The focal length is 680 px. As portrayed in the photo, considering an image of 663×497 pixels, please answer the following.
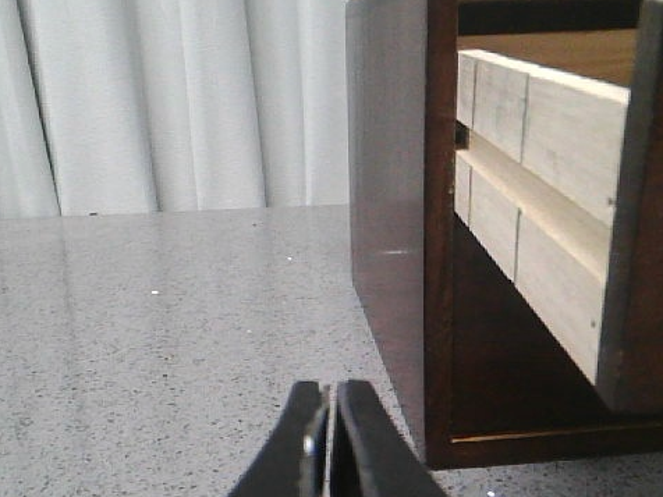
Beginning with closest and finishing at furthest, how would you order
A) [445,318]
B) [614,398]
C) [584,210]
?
[614,398], [584,210], [445,318]

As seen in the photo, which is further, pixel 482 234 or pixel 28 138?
pixel 28 138

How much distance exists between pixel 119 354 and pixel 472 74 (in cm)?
29.2

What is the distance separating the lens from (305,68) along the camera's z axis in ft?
2.42

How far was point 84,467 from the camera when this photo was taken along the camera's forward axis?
31.7cm

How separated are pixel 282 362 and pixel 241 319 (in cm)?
7.4

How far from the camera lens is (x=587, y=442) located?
30.6 centimetres

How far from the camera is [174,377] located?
0.40 m

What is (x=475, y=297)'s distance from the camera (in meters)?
0.28

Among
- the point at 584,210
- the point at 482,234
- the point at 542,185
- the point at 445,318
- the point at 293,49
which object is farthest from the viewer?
the point at 293,49

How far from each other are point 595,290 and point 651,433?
19.8cm

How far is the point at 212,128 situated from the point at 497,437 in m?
0.53

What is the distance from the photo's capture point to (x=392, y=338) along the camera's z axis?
0.37 m

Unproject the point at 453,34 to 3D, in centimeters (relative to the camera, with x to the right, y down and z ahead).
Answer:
(4.4, -7.8, 25.0)

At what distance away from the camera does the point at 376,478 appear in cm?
8.3

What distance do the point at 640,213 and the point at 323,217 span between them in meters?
0.61

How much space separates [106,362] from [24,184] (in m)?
0.42

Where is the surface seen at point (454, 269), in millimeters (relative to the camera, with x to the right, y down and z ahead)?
(50, 8, 277)

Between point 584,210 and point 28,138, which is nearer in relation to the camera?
point 584,210

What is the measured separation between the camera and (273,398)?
36.9 cm

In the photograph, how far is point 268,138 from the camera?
766 millimetres

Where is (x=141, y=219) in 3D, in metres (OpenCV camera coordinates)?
(-0.208, -0.032, 0.752)

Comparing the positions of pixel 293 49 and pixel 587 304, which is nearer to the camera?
pixel 587 304
